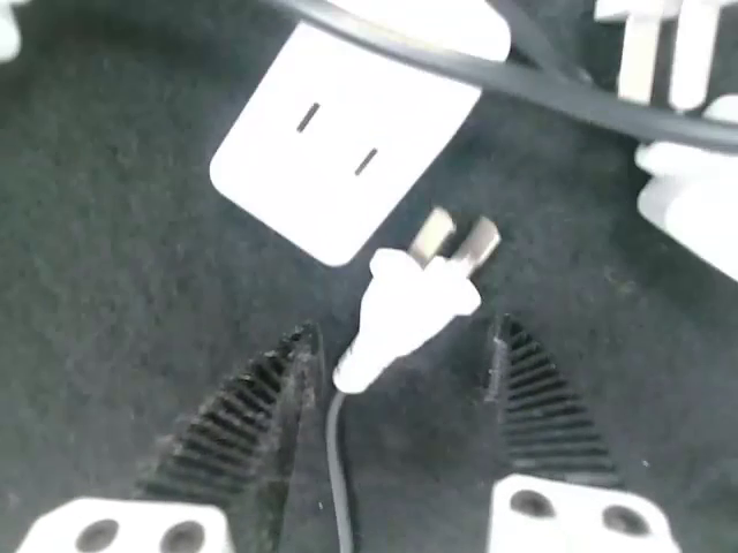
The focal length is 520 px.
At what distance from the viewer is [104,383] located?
0.138 meters

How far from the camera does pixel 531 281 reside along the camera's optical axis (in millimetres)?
121

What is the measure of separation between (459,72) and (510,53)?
22mm

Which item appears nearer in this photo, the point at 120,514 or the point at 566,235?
the point at 120,514

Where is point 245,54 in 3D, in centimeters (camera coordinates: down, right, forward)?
(-4.3, -2.6, 10.0)

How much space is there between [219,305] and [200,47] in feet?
0.188

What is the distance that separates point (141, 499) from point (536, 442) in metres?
0.064

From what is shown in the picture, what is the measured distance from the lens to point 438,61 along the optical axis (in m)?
0.086

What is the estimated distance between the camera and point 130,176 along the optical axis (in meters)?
0.113

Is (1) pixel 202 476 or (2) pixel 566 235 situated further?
(2) pixel 566 235

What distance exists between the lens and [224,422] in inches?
3.77

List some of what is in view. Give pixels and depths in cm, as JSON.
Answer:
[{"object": "socket block", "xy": [336, 151], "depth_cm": 10.2}, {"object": "plug", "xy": [409, 302], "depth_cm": 11.9}]

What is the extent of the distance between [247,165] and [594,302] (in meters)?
0.084

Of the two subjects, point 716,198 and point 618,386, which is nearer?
point 716,198

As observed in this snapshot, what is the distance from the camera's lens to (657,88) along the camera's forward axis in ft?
0.334

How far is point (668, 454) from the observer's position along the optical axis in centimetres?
14.2

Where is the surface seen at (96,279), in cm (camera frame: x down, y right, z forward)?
(0.1, -6.7, 12.4)

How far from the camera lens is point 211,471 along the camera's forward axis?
86 mm
